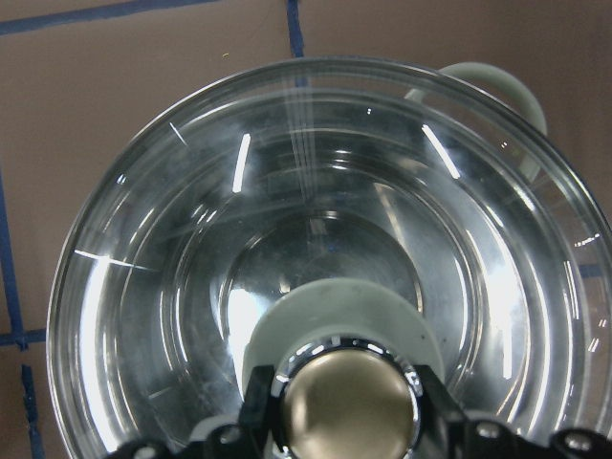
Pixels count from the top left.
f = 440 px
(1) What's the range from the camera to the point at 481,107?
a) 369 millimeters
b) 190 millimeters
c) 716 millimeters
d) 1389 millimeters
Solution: b)
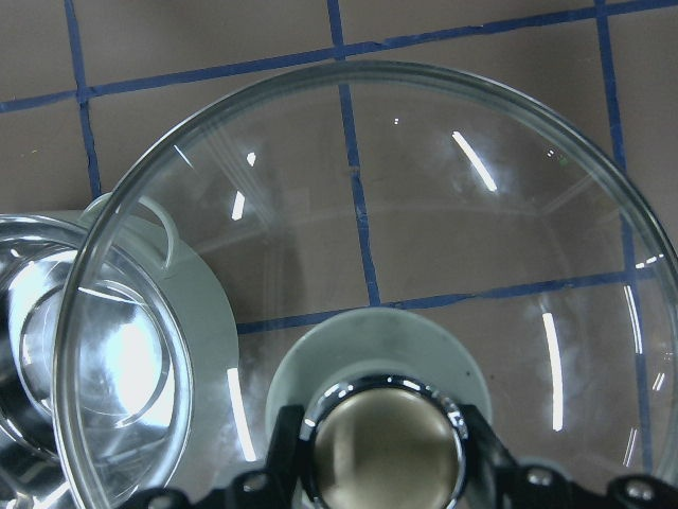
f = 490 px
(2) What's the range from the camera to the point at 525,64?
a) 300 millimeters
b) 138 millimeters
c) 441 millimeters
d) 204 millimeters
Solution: c)
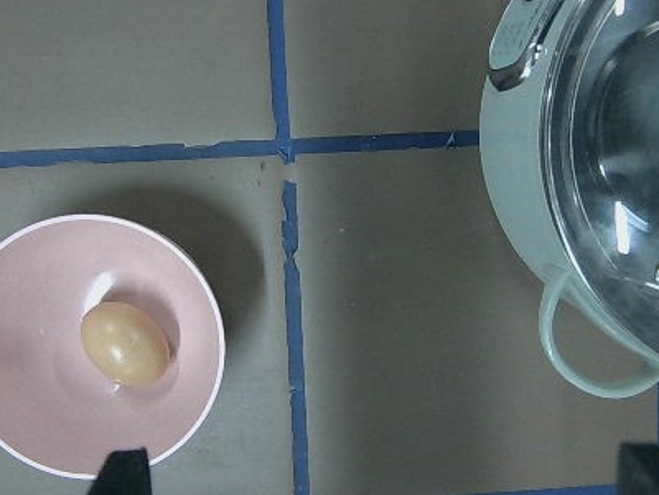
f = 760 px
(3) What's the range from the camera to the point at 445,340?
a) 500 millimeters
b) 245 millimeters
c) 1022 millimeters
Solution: a)
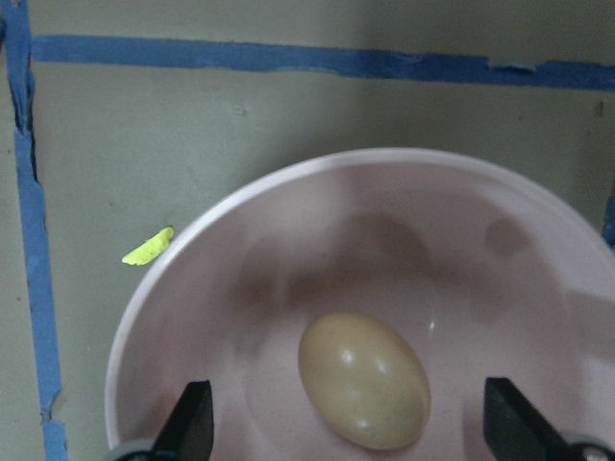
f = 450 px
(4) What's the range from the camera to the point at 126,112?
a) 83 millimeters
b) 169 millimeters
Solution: b)
